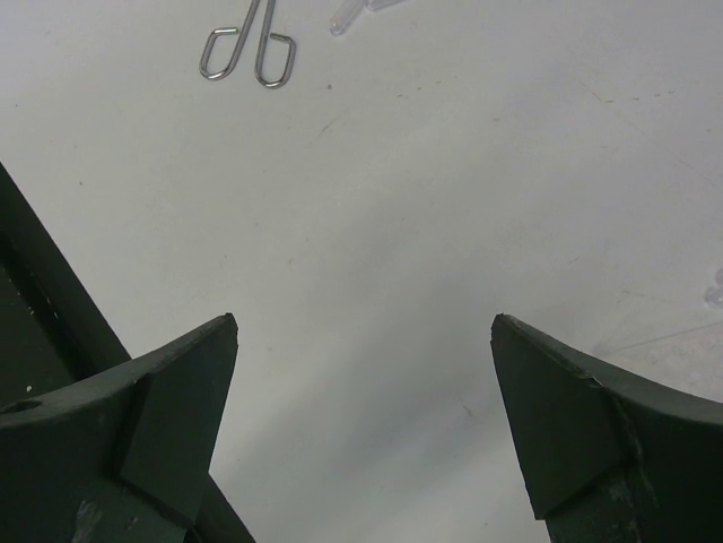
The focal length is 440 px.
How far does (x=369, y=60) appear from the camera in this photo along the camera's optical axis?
1.164ft

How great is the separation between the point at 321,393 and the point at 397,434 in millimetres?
58

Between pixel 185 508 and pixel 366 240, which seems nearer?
pixel 185 508

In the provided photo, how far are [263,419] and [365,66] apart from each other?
281mm

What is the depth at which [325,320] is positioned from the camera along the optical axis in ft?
1.032

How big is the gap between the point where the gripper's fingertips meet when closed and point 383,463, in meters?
0.179

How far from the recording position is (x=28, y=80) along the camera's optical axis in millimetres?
382

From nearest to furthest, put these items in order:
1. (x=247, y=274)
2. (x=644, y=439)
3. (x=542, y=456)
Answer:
(x=644, y=439)
(x=542, y=456)
(x=247, y=274)

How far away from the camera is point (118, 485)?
7.9 centimetres

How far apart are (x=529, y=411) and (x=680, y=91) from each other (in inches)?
13.08

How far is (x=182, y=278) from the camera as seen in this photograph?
33.1 centimetres

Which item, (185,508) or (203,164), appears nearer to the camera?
(185,508)

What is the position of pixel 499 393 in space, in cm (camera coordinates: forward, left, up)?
(29.4, -8.9, -7.9)

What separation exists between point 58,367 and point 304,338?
18.7 centimetres

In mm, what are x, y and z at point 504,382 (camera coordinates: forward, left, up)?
(137, -43, -34)

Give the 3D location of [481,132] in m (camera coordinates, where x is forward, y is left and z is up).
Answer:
(0.333, -0.087, 0.107)

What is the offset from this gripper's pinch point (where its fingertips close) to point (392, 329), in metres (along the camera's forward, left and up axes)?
(0.159, -0.019, -0.022)

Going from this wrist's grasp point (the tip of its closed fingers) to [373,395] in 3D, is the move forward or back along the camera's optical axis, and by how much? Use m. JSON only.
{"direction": "forward", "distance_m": 0.151}

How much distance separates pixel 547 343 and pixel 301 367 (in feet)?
0.730

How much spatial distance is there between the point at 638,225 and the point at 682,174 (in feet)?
0.167

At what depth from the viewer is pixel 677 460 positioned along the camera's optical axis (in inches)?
2.39

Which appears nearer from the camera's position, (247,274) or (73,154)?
(247,274)

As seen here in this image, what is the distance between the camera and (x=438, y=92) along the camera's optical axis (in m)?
0.343

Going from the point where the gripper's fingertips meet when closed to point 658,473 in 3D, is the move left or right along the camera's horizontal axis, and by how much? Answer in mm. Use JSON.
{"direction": "right", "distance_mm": 45}

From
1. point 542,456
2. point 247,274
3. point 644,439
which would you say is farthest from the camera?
point 247,274

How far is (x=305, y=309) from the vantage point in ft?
1.042

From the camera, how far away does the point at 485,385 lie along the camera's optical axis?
29.6 centimetres
